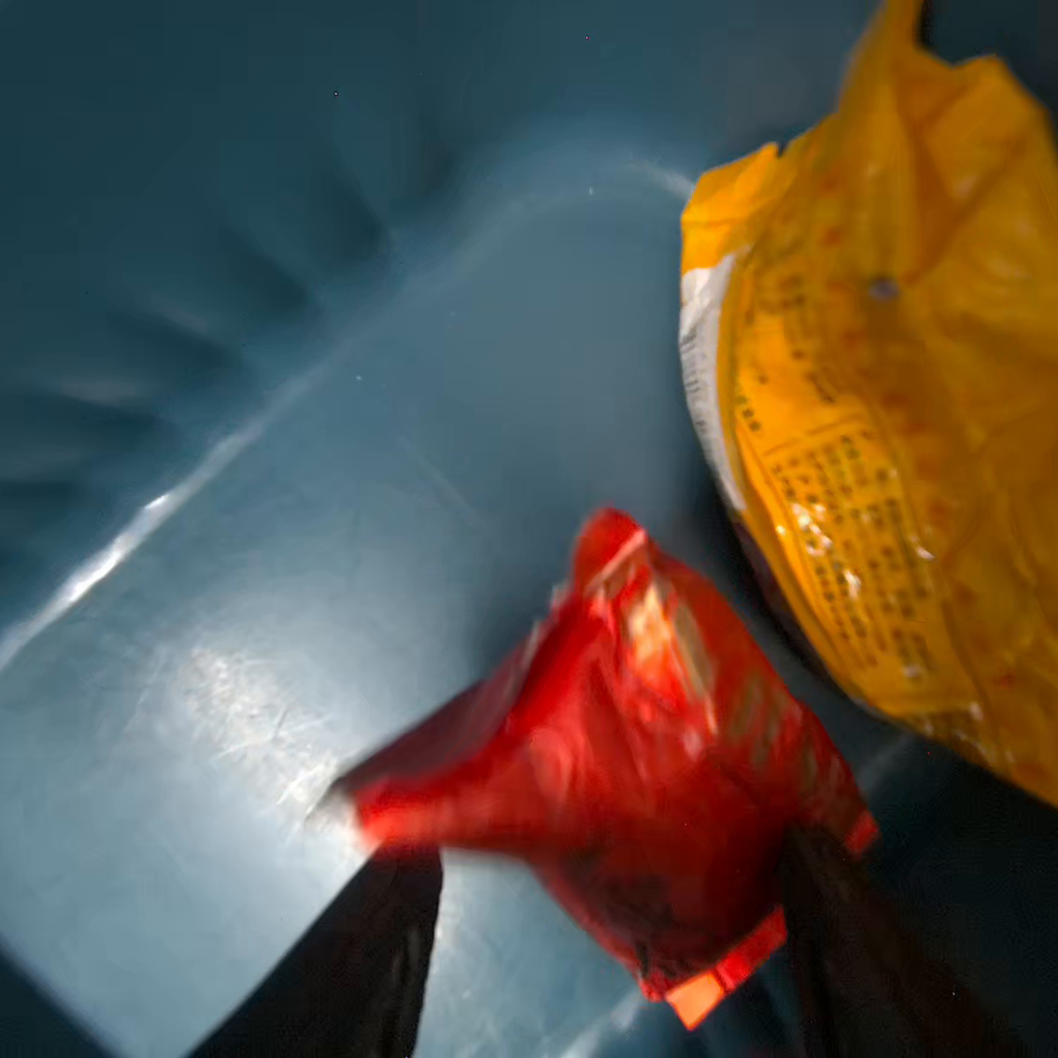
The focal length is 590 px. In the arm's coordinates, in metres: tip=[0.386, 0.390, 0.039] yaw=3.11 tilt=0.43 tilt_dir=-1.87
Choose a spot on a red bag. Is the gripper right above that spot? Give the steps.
Red bag: pixel (634, 758)
Spot straight below the gripper: (621, 857)
Error right in the picture ~ -0.001 m
Error up in the picture ~ 0.021 m
Picture right, in the arm's axes = (cos(yaw), sin(yaw)) = (cos(3.11), sin(3.11)) = (-1.000, 0.032)
Picture up, in the arm's axes = (-sin(yaw), cos(yaw)) = (-0.032, -1.000)
Move = error right * picture right + error up * picture up = -0.001 * (-1.000, 0.032) + 0.021 * (-0.032, -1.000) = (0.000, -0.021) m
New position = tip + move = (0.386, 0.390) + (0.000, -0.021) = (0.386, 0.369) m
Distance to move = sqrt(0.000**2 + (-0.021)**2) = 0.021 m
Lined up (within 0.02 m)? 0.021 >= 0.02, so no
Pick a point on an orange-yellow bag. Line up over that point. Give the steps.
Orange-yellow bag: pixel (934, 372)
Spot straight below the gripper: (621, 857)
Error right in the picture ~ 0.032 m
Error up in the picture ~ 0.068 m
Picture right, in the arm's axes = (cos(yaw), sin(yaw)) = (cos(3.11), sin(3.11)) = (-1.000, 0.032)
Picture up, in the arm's axes = (-sin(yaw), cos(yaw)) = (-0.032, -1.000)
Move = error right * picture right + error up * picture up = 0.032 * (-1.000, 0.032) + 0.068 * (-0.032, -1.000) = (-0.034, -0.067) m
New position = tip + move = (0.386, 0.390) + (-0.034, -0.067) = (0.352, 0.323) m
Distance to move = sqrt((-0.034)**2 + (-0.067)**2) = 0.075 m
Lined up before the move (within 0.02 m)? 0.075 >= 0.02, so no
